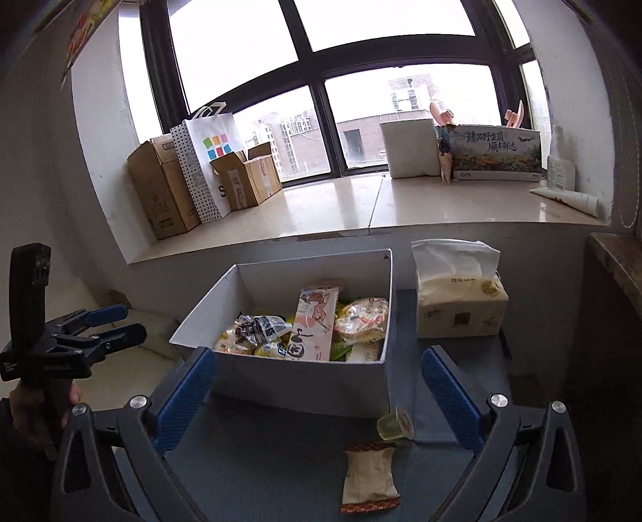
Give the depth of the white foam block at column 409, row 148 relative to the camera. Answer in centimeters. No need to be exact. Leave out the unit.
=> 62
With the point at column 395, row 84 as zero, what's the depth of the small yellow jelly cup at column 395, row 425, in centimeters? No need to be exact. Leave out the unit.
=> -44
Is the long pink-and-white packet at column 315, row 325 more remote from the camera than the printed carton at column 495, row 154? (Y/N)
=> N.
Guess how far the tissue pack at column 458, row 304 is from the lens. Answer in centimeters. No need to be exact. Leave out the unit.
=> 29
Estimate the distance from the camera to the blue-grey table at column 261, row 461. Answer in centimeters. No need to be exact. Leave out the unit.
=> 24
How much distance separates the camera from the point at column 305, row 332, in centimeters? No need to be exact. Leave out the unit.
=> 32
